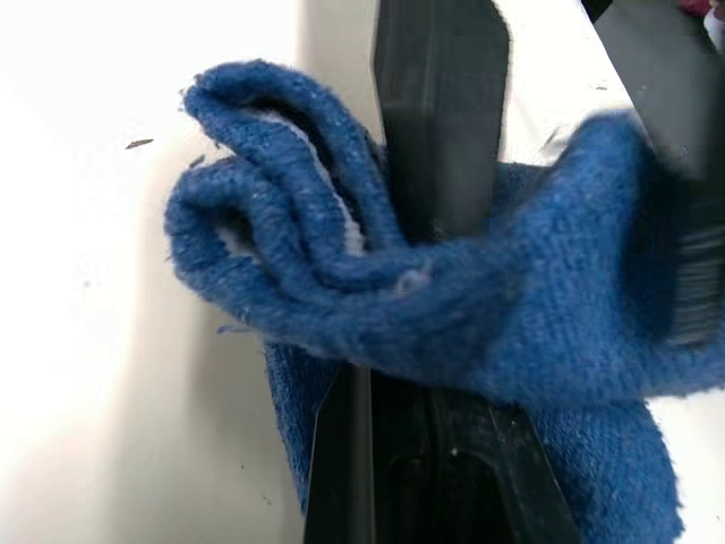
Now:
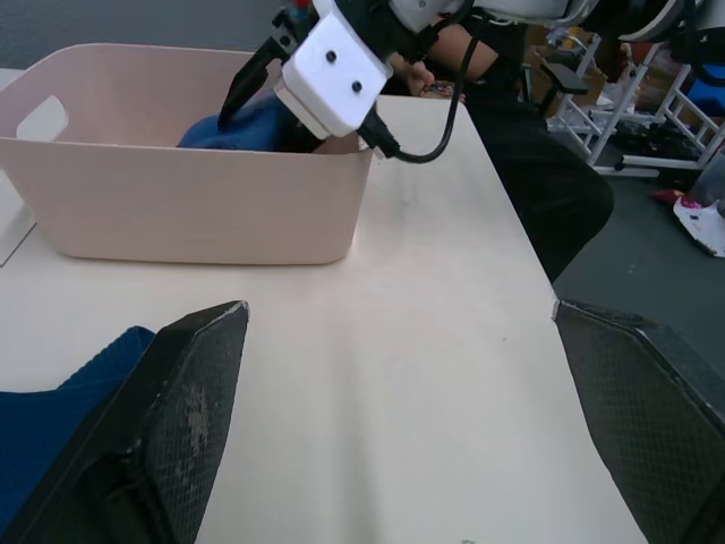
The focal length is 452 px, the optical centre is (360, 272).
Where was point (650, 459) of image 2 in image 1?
on the gripper
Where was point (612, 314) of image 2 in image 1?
on the gripper
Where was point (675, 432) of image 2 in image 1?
on the gripper
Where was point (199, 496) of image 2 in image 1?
on the gripper
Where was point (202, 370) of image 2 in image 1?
on the gripper
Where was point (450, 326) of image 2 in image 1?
out of view
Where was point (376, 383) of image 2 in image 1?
out of view
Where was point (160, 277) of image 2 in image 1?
out of view
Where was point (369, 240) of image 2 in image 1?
out of view
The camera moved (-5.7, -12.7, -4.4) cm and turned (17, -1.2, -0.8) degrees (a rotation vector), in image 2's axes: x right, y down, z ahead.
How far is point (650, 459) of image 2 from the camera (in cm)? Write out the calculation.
In image 1: it moves with the camera, so can't triangulate
Depth by eye ≈ 6.8 cm
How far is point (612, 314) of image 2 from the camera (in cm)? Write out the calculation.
In image 1: it moves with the camera, so can't triangulate
Depth by eye ≈ 8.0 cm
